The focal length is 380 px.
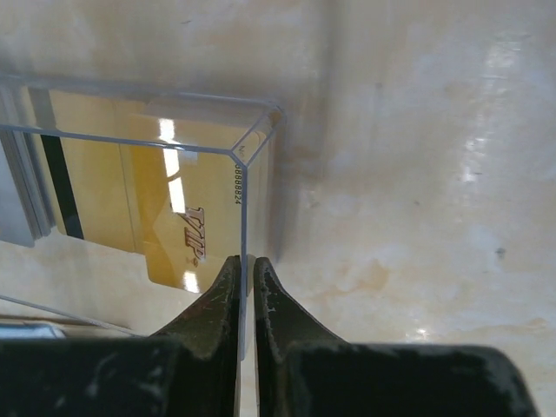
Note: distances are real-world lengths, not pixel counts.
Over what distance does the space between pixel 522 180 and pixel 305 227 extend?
0.093 m

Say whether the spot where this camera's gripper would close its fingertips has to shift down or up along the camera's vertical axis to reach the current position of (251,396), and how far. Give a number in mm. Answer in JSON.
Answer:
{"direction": "down", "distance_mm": 36}

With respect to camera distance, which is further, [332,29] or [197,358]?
[332,29]

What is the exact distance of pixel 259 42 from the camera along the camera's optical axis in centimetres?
15.0

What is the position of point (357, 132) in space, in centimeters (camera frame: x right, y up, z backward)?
(3.3, 3.2, -15.9)

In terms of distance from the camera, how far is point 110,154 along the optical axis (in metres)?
0.166

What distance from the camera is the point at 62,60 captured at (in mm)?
174

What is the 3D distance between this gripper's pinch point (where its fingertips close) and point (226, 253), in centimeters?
2.4

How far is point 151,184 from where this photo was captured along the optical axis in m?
0.164

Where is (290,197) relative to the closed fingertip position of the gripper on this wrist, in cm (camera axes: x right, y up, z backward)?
(1.7, 2.7, -3.3)

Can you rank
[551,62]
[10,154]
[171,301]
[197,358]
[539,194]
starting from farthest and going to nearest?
[171,301], [10,154], [539,194], [551,62], [197,358]

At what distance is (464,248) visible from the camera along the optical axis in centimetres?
17.3

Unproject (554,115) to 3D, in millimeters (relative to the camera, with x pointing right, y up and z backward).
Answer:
(100, 33, -139)

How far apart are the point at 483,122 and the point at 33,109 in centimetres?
19.4

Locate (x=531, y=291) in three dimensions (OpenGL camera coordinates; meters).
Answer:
(0.116, -0.038, -0.176)

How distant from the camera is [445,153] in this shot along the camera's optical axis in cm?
15.5

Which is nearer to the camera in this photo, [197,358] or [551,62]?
[197,358]

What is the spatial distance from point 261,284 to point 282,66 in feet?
0.299

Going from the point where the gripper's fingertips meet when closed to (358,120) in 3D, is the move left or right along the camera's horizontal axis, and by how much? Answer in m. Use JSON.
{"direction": "right", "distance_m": 0.044}

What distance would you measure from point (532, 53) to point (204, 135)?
11.9cm

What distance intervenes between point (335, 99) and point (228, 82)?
4.7 cm

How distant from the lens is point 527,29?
129 millimetres

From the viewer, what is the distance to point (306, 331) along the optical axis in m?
0.079

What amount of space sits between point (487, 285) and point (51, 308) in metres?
0.292

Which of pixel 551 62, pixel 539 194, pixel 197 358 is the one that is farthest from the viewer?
pixel 539 194

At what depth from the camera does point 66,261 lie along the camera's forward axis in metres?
0.246

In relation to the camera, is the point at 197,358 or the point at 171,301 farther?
the point at 171,301
